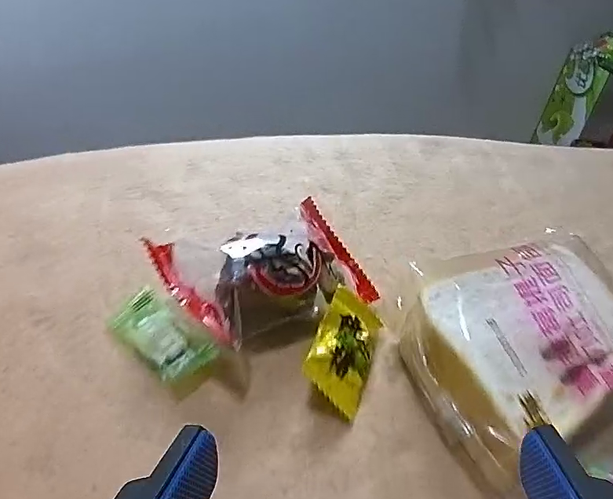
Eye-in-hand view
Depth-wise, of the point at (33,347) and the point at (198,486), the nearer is the point at (198,486).
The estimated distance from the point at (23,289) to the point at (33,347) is 0.034 m.
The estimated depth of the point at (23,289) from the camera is 0.189 m.
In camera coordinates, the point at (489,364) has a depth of 0.145 m.
